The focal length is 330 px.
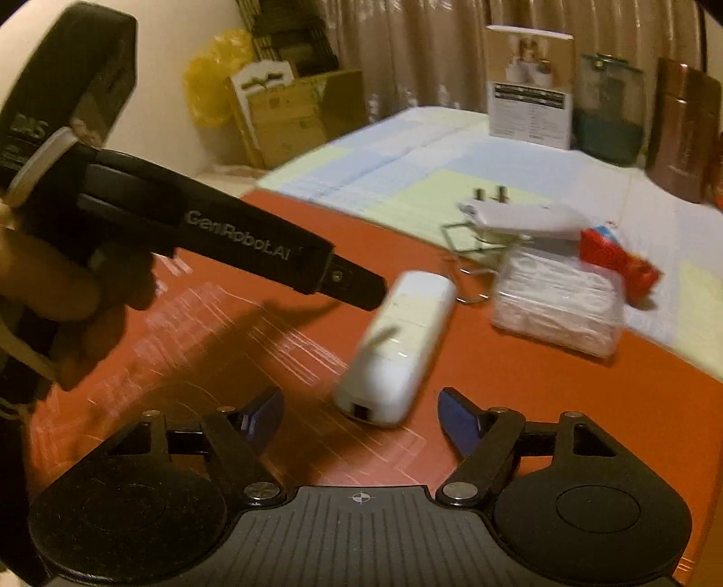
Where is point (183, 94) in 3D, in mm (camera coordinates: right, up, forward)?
(-815, 1005, 1170)

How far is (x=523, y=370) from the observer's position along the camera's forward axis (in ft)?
0.566

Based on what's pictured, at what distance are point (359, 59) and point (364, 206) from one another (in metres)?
1.658

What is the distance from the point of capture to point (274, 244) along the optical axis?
9.7 cm

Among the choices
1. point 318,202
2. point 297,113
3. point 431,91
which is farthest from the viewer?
point 431,91

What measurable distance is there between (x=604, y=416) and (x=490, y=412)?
0.104 m

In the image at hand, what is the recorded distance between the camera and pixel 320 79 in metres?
0.913

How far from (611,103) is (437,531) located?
0.532m

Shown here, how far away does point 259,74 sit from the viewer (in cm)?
115.4

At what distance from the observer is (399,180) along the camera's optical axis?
361mm

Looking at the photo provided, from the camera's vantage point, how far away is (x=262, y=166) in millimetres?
1295

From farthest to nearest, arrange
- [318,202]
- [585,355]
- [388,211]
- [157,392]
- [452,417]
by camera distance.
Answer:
[318,202], [388,211], [157,392], [585,355], [452,417]

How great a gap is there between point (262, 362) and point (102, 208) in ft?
0.472

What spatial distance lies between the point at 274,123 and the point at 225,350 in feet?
3.857

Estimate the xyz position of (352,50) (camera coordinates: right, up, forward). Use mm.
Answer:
(-40, 1397, 1413)

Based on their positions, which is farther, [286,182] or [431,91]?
[431,91]

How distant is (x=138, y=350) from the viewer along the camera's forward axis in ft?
0.725

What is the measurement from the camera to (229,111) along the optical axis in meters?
1.207

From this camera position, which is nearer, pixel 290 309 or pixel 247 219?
pixel 247 219

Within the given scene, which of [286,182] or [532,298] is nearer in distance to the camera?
[532,298]

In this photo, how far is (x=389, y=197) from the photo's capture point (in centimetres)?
33.4

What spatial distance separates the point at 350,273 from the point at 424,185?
0.246m

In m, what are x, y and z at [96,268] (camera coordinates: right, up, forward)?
(-0.098, 0.016, 0.097)
